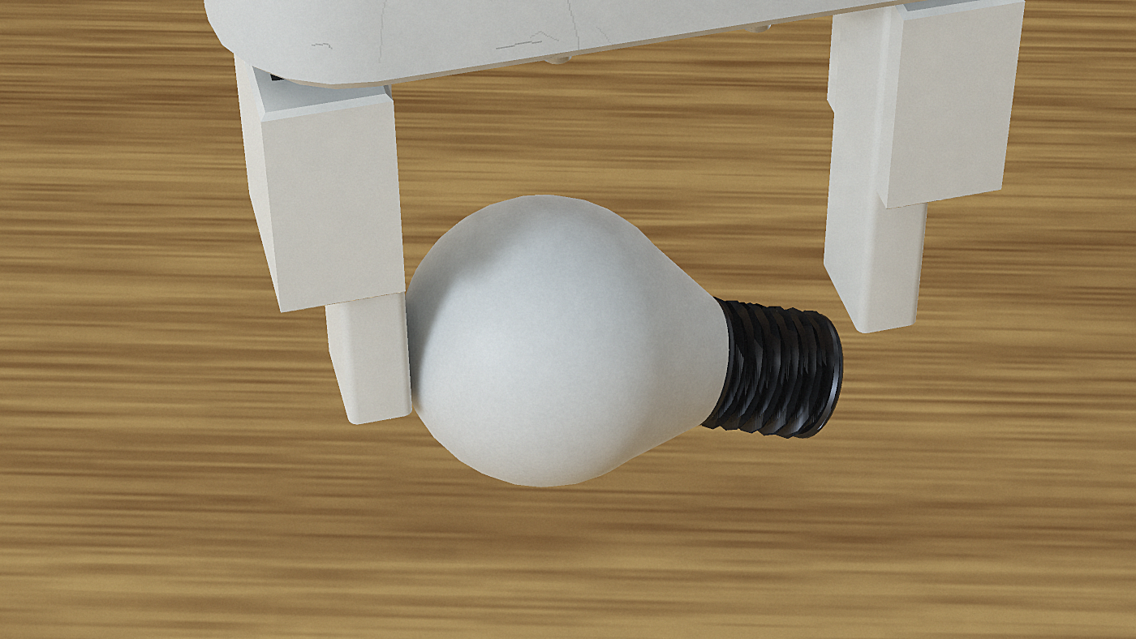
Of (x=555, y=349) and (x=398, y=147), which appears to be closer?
(x=555, y=349)

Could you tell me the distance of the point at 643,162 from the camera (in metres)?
0.768

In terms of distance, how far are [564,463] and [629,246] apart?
0.042 metres

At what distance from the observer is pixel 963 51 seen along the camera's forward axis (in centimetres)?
46.4

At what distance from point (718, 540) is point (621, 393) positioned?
5.41 inches

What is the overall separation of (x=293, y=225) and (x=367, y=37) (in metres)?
0.045

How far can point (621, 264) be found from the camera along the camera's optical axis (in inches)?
19.23

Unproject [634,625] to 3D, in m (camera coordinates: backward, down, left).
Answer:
(-0.589, 0.067, -0.014)

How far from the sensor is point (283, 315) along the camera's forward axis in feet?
2.287

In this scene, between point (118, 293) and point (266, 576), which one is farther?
point (118, 293)

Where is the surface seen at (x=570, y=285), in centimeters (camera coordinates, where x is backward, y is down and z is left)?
(-48.2, -0.6, 0.0)

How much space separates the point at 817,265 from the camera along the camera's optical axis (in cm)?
72.0

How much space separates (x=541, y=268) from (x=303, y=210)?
0.052 meters

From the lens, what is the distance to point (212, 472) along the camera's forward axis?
0.637 meters

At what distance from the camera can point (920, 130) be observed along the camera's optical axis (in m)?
0.474

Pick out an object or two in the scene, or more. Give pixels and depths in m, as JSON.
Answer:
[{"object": "bulb", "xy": [595, 347], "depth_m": 0.481}]

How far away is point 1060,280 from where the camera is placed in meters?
0.714

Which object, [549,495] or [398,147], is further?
[398,147]
